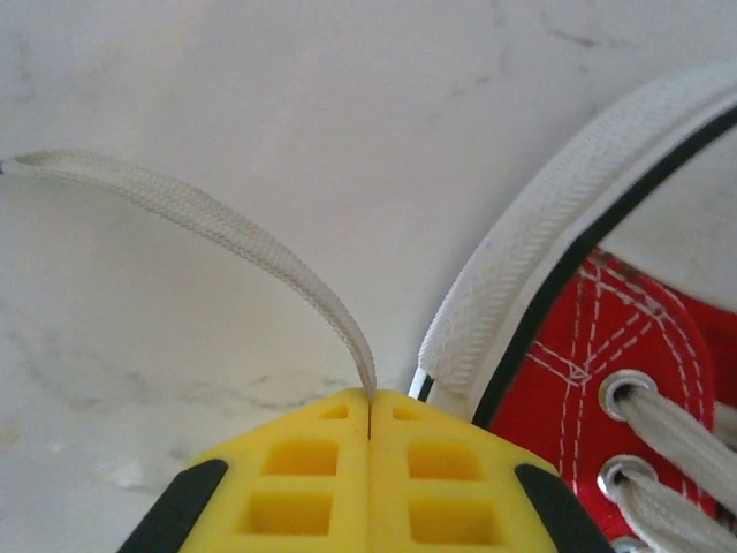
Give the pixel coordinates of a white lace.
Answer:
(219, 225)

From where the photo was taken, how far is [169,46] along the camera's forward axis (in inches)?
3.54

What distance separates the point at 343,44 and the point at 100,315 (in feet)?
0.253

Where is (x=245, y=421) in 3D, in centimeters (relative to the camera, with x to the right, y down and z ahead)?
(-2.7, 3.3, 10.2)

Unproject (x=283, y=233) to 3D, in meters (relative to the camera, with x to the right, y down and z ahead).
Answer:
(-0.018, -0.009, 0.099)

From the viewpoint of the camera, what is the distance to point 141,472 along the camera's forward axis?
97 millimetres

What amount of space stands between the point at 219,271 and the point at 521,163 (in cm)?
7.6

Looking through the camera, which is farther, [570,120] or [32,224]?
[570,120]

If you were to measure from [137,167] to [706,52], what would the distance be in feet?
0.476

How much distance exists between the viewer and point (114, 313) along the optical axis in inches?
3.66

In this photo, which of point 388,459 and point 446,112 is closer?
point 388,459

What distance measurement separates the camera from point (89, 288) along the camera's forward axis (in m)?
0.091

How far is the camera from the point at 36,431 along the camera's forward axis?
9.2 cm

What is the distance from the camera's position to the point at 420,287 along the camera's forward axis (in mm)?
108

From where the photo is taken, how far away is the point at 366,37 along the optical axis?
9.9 centimetres

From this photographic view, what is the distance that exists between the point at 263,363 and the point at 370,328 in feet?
0.084

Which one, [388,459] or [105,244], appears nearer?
[388,459]

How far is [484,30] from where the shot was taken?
105 millimetres
